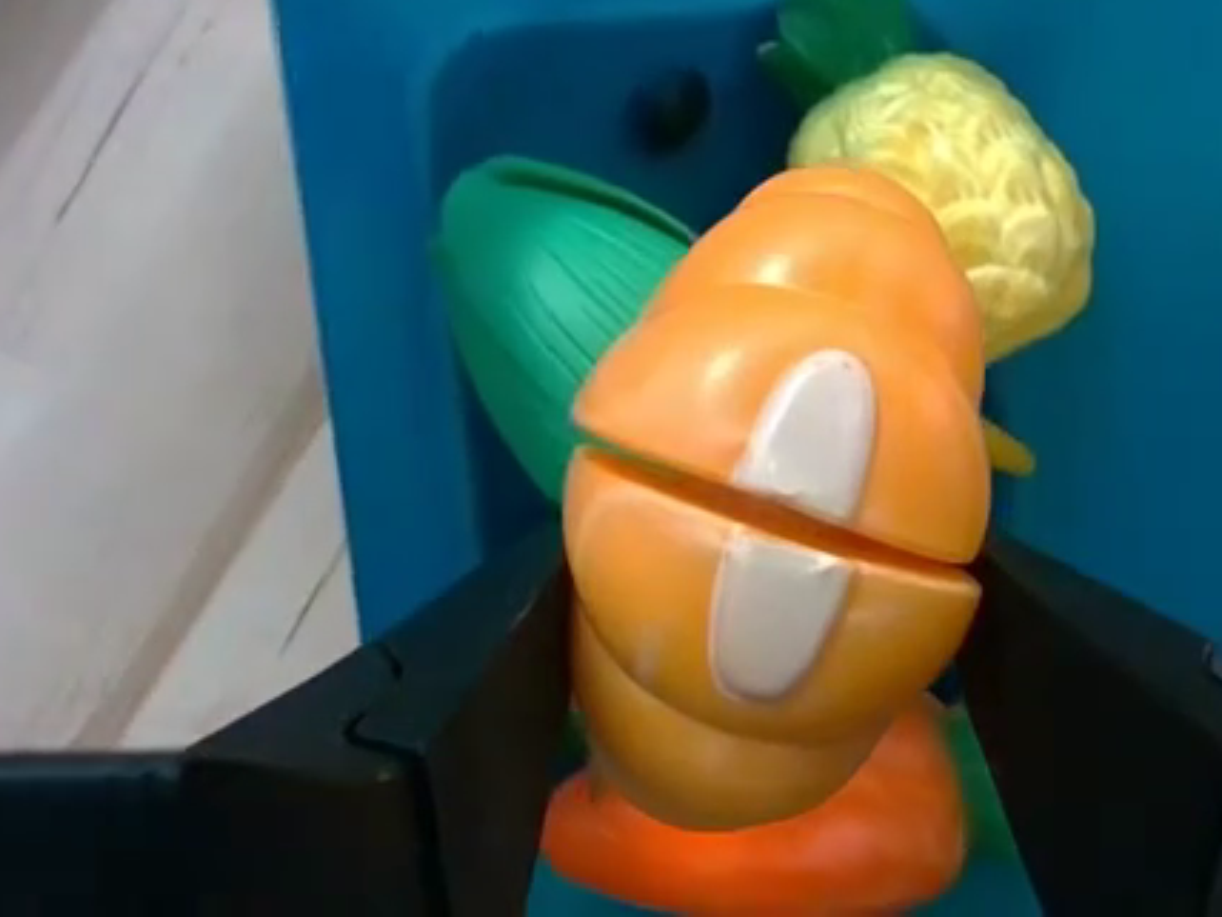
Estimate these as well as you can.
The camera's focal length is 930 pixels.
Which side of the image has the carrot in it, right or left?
Right.
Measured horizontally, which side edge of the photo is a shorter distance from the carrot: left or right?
Right.
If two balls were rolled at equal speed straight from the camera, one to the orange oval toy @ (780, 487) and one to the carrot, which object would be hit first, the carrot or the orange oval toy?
The orange oval toy.
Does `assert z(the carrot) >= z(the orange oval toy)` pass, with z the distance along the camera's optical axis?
Yes.
